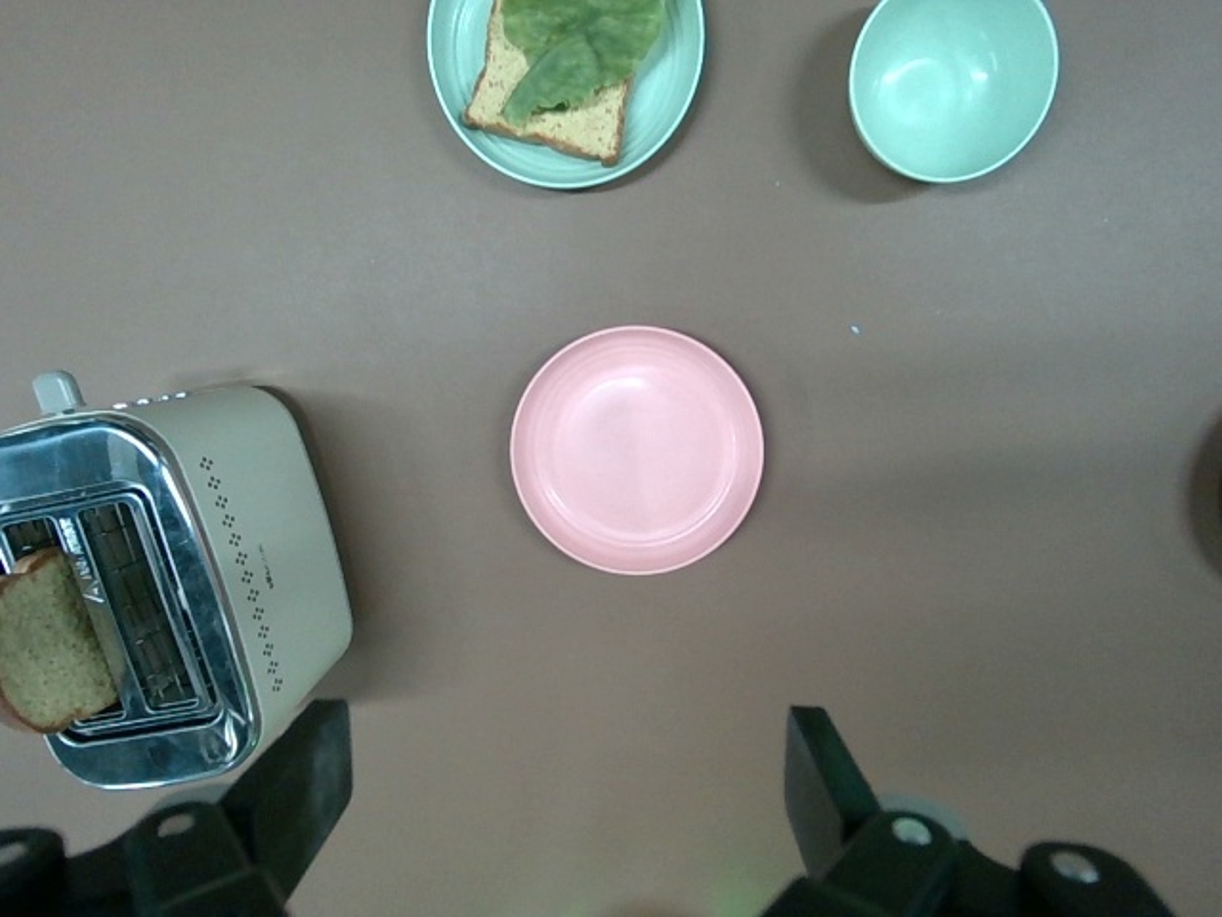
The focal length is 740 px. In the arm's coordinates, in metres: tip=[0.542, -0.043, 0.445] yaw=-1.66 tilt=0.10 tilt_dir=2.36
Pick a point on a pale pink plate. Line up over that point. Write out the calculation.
Pale pink plate: pixel (636, 447)
Spot straight below the gripper: (639, 453)
Gap right in the image ≈ -0.001 m
Gap up in the image ≈ 0.005 m
Image right, in the arm's axes = (cos(yaw), sin(yaw)) = (cos(-1.66), sin(-1.66)) = (-0.089, -0.996)
Image up, in the arm's axes = (-sin(yaw), cos(yaw)) = (0.996, -0.089)
Move = gap right × image right + gap up × image up = -0.001 × (-0.089, -0.996) + 0.005 × (0.996, -0.089) = (0.005, 0.001) m
Target = tip + move = (0.542, -0.043) + (0.005, 0.001) = (0.547, -0.042) m
Length of the move = √(0.005² + 0.001²) = 0.005 m
Lined up already (within 0.02 m)? 0.005 < 0.02, so yes
